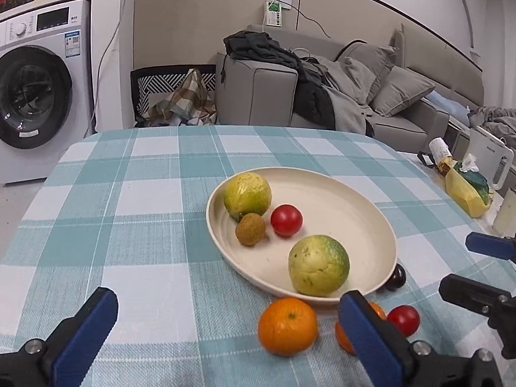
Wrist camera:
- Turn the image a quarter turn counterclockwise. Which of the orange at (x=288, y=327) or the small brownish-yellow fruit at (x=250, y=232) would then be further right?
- The orange.
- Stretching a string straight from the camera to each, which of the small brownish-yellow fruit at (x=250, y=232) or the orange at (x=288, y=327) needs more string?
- The small brownish-yellow fruit.
